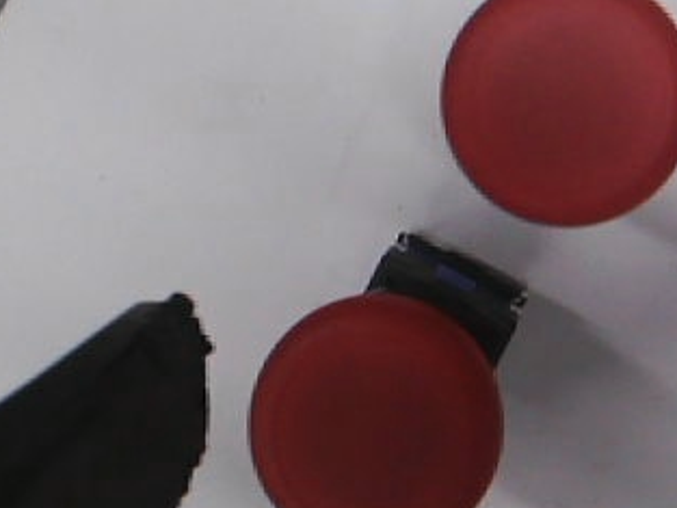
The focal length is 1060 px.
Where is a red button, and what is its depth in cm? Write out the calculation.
Location: (375, 426)
Opposite edges: (251, 423), (500, 423)
Apparent size = 500 − 251 = 249 px
Actual size ≈ 3.7 cm
Depth = focal length × actual size / apparent size = 1060 × 3.7 / 249 = 15.8 cm
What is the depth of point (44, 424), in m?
0.09
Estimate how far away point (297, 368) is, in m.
0.16
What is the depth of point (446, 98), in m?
0.16
